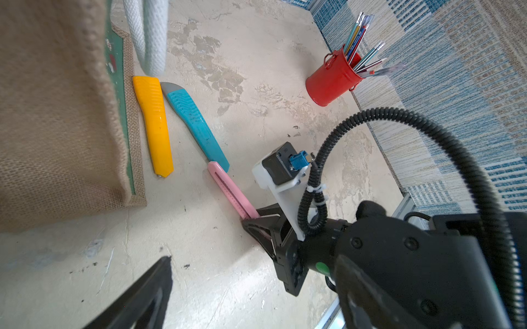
Question: how much do i slide the jaws over and up or down so they're lined up on the yellow knife at 154,125
Answer: 5.5 inches left / 0.5 inches up

Question: Lining up with the blue knife at 196,122 — what's the left/right and up/down move for the gripper?
Answer: 3.5 inches left / 0.3 inches up

Question: how much further forward from the fingertips to the blue knife at 196,122
Answer: 8.5 inches

Question: How far in front of the end effector tip, along its axis, is the yellow knife at 154,125?
Answer: 7.4 inches

